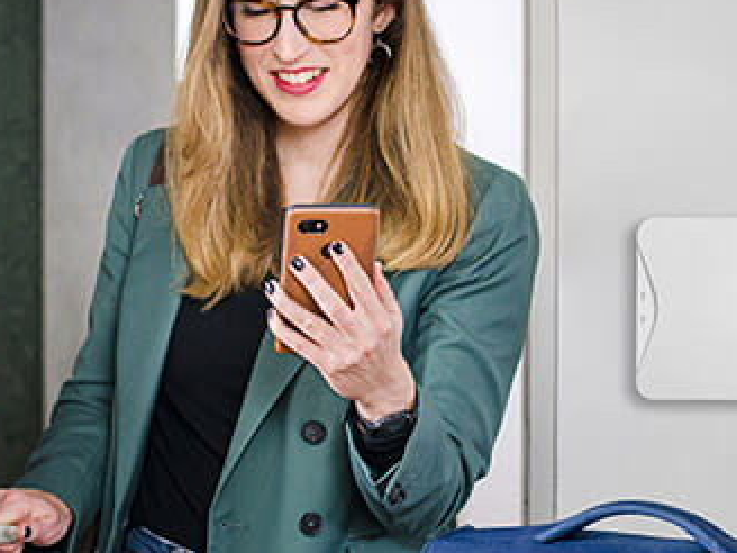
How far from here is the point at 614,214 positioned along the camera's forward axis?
1.49 metres

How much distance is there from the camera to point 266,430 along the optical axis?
1.36 m

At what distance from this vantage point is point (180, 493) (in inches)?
55.0

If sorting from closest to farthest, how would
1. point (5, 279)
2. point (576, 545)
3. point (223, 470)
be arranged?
1. point (576, 545)
2. point (223, 470)
3. point (5, 279)

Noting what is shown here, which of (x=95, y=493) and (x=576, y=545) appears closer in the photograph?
(x=576, y=545)

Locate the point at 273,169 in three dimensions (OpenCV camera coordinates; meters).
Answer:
(-0.11, -0.12, 1.41)

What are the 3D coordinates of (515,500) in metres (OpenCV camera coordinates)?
(0.17, 0.26, 1.47)

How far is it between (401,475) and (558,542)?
193 millimetres

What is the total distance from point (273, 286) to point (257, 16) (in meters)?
0.31

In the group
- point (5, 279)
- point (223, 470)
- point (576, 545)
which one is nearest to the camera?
point (576, 545)

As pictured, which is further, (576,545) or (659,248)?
(659,248)

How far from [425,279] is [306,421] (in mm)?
202

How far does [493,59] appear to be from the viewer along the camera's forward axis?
1.44m

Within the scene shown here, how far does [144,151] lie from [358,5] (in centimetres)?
31

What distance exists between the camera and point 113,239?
1.47 m

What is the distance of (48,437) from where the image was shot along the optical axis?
1463mm

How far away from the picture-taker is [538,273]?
1467mm

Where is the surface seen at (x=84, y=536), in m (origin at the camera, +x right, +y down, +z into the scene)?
(-0.33, 0.30, 1.43)

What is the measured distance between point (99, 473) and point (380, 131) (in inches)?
20.2

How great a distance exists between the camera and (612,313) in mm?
1493

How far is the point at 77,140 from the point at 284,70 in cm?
29

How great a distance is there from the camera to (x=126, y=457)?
141cm

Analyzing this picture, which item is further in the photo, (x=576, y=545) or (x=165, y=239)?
(x=165, y=239)
